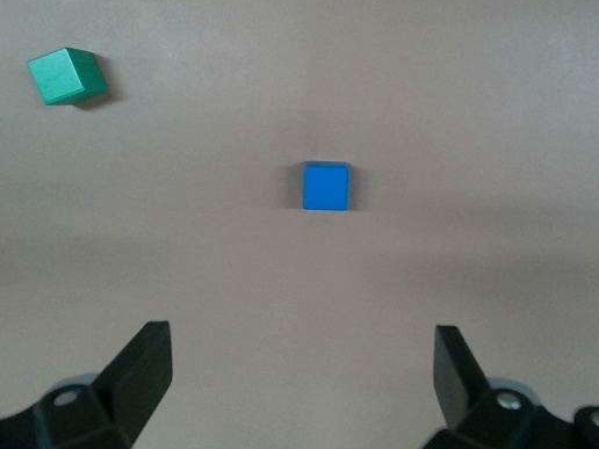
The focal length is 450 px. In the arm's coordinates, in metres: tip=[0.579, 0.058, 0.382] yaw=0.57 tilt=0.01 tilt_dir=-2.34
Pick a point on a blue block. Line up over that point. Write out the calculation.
Blue block: at (325, 176)
Where the gripper would land: (327, 190)
Gap right in the picture ≈ -0.002 m
Gap up in the picture ≈ 0.014 m
Picture right, in the arm's axes = (cos(yaw), sin(yaw)) = (cos(0.57), sin(0.57)) = (0.842, 0.540)
Picture up, in the arm's axes = (-sin(yaw), cos(yaw)) = (-0.540, 0.842)
Move = gap right × picture right + gap up × picture up = -0.002 × (0.842, 0.540) + 0.014 × (-0.540, 0.842) = (-0.009, 0.011) m
New position = tip + move = (0.579, 0.058) + (-0.009, 0.011) = (0.570, 0.069) m
Length of the move = √((-0.009)² + 0.011²) = 0.014 m
Already lined up (within 0.02 m)? 0.014 < 0.02, so yes
